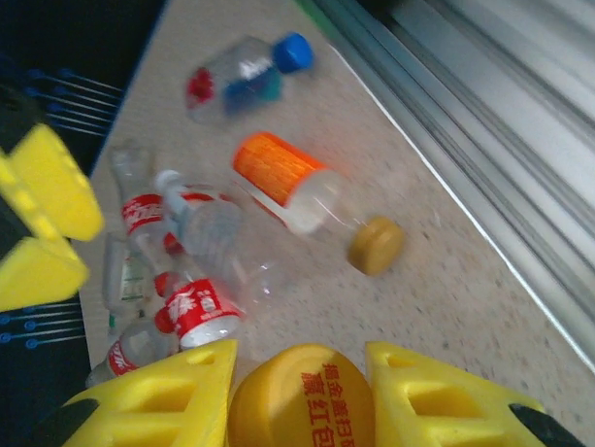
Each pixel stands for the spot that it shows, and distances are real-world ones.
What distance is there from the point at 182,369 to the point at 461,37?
0.271 m

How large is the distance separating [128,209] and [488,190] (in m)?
0.408

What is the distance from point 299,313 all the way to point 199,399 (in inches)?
11.05

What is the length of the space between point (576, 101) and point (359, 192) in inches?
5.82

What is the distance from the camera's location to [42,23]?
555 millimetres

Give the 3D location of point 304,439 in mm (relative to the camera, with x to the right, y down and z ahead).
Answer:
(1, 44, 77)

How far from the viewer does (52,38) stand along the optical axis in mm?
576

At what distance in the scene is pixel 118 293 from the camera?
1.666ft

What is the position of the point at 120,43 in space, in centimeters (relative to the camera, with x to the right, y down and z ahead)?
(-29.6, -30.2, 62.6)

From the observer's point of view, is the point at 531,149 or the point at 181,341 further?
the point at 181,341

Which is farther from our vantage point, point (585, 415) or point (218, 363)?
point (585, 415)

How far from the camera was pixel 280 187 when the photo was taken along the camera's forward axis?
28.2 cm

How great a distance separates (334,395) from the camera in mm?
85

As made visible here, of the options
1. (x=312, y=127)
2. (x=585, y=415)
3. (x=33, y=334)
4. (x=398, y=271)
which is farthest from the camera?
(x=33, y=334)

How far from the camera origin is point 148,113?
0.592 metres

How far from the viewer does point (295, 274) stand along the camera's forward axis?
347 mm

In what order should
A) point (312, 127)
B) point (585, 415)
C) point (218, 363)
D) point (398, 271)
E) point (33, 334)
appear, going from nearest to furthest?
point (218, 363), point (585, 415), point (398, 271), point (312, 127), point (33, 334)

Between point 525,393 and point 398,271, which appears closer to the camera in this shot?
point 525,393

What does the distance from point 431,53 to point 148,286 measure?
1.486 ft

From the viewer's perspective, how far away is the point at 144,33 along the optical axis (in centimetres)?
62.9

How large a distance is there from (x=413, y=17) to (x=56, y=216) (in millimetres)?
274

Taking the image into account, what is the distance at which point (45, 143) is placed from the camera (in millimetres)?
191

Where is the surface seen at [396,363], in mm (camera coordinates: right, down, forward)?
(20, 29, 78)
